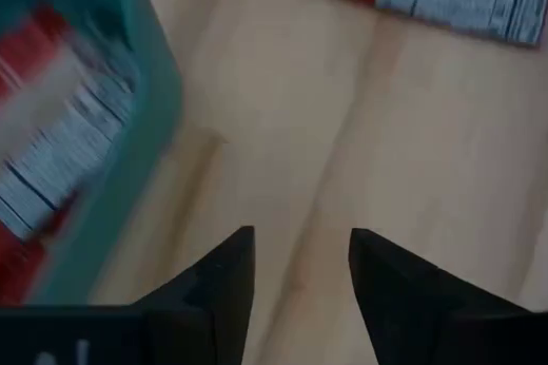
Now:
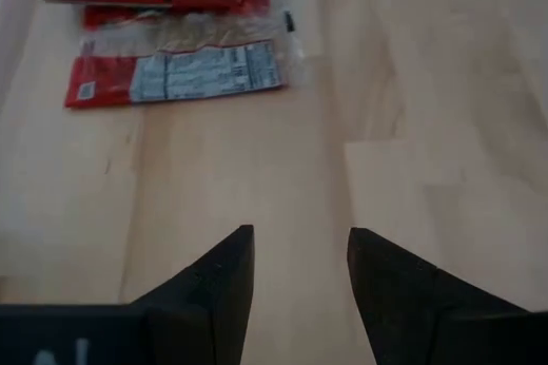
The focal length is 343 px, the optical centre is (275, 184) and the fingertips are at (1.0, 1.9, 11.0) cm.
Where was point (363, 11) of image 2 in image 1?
out of view
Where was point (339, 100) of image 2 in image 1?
out of view
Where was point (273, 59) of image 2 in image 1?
[543, 12]
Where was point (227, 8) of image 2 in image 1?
out of view
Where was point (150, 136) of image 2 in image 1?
[376, 51]
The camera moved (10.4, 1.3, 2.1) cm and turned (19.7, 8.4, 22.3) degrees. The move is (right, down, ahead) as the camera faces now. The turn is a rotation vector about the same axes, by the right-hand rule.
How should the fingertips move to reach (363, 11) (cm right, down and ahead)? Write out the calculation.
In image 1: out of view, so can't triangulate
Depth: about 29.4 cm
Right of the camera: about 7.6 cm
Down from the camera: about -15.0 cm
From the fingertips = (right, down, depth) - fingertips = (7.6, -15.0, 29.4) - (1.0, 1.9, 11.0) = (6.6, -16.9, 18.4) cm
Is that point where the fingertips would close? no
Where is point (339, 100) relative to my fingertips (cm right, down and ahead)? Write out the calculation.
In image 1: out of view, so can't triangulate
Depth: about 25.5 cm
Right of the camera = (x - centre x) * depth / focal length = (339 - 275) * 25.5 / 343 = 4.8 cm
Down from the camera = (y - centre y) * depth / focal length = (100 - 184) * 25.5 / 343 = -6.2 cm
From the fingertips = (right, down, depth) - fingertips = (4.8, -6.2, 25.5) - (1.0, 1.9, 11.0) = (3.8, -8.1, 14.5) cm
Is that point where the fingertips would close? no
